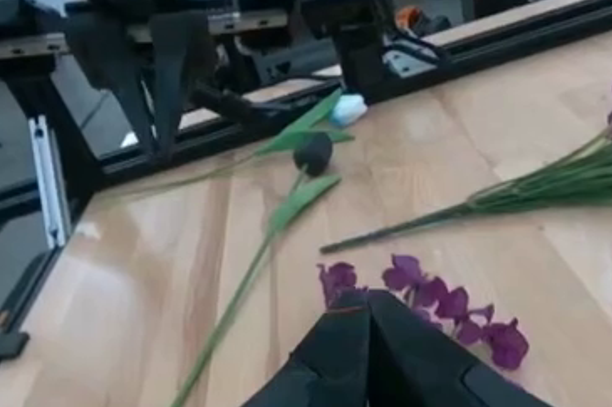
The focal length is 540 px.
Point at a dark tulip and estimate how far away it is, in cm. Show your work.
Pixel: (312, 154)
Edge pixels: (300, 169), (330, 139)
Size in the image = sqrt((330 - 300)**2 + (169 - 139)**2) = 42 px
Real size ~ 4.1 cm
Distance from the camera = focal length * real size / size in the image = 540 * 4.1 / 42 = 52.7 cm
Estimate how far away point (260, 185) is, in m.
0.55
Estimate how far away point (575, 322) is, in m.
0.29
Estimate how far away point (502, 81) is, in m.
0.58
